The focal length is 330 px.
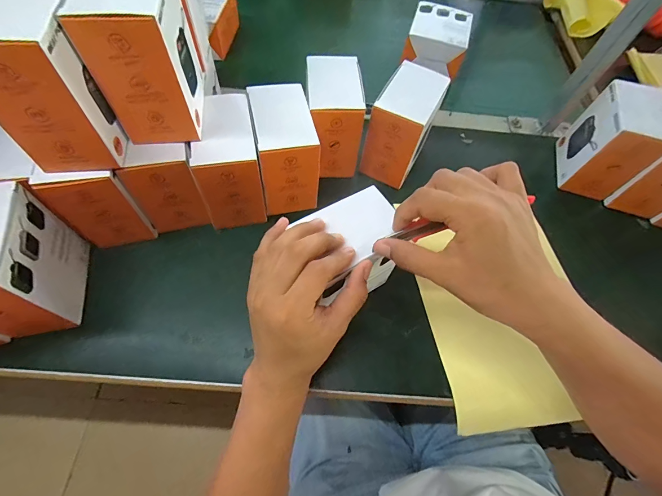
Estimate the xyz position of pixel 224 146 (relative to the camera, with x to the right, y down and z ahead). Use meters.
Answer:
(-0.106, -0.100, 0.328)

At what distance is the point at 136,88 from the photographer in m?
0.271

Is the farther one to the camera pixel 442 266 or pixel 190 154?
pixel 190 154

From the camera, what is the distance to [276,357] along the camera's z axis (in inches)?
10.11

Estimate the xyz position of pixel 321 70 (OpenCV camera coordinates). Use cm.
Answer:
(-1.1, -20.8, 39.0)

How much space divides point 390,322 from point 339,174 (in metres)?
0.211

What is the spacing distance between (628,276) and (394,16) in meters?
0.668

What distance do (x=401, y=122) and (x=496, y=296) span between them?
22.7 centimetres

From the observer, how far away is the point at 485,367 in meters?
0.352

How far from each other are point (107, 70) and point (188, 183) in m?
0.111

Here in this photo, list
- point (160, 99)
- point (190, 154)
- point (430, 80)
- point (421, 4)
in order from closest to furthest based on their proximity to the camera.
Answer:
point (160, 99) → point (190, 154) → point (430, 80) → point (421, 4)

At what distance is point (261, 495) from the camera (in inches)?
10.00

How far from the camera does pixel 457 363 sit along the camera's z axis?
1.162 ft

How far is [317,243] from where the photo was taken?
0.856ft

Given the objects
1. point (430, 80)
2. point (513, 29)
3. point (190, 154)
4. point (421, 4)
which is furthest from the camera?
point (513, 29)

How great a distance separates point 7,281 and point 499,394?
449mm

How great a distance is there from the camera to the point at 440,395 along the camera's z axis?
337 mm

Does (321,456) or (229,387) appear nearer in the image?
(229,387)

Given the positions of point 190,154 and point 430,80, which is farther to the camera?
point 430,80

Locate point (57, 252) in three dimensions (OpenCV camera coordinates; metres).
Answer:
(-0.266, 0.005, 0.323)

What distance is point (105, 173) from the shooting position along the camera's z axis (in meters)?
0.298

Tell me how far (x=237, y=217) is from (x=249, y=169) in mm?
84

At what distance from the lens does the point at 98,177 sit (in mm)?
297
